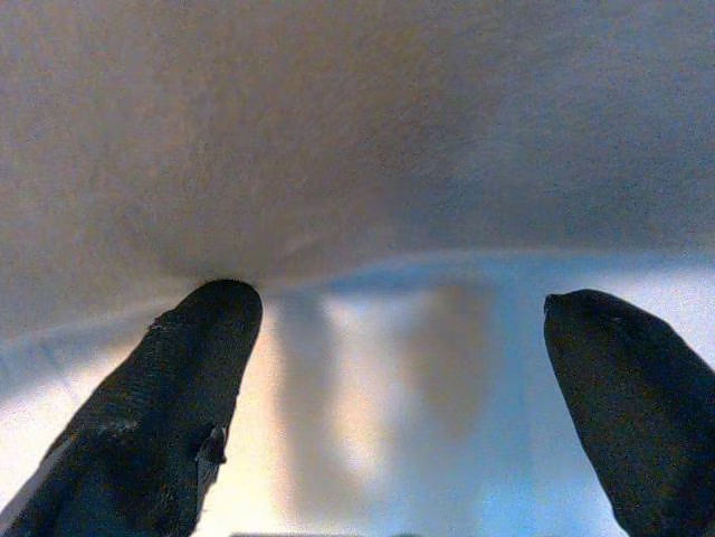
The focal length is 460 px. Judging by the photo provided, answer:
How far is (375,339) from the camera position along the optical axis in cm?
12.6

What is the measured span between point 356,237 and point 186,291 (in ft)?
0.123

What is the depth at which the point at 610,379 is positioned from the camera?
0.079m

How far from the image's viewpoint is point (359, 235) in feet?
0.281

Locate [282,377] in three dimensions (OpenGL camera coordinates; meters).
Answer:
(-0.020, -0.026, -0.112)

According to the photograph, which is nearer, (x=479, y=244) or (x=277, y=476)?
(x=479, y=244)

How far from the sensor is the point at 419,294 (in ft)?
0.336

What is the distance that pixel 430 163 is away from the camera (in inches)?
3.06

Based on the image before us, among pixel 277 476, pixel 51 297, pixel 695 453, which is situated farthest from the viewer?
pixel 277 476

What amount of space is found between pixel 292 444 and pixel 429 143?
0.292 ft

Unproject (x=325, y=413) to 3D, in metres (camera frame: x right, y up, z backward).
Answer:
(-0.011, -0.041, -0.132)

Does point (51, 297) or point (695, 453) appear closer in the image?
point (695, 453)

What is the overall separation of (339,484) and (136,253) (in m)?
0.091

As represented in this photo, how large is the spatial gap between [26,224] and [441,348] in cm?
9.9

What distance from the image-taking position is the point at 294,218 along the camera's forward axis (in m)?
0.089

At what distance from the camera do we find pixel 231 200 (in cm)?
8.3

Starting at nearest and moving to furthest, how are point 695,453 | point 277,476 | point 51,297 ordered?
1. point 695,453
2. point 51,297
3. point 277,476

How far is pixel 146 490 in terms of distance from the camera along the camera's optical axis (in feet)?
0.192

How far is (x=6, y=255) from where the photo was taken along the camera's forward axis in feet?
0.255

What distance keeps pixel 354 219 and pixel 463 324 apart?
53mm

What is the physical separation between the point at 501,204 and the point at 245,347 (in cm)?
5.5

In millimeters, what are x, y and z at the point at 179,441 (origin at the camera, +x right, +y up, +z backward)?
(-26, -24, -64)
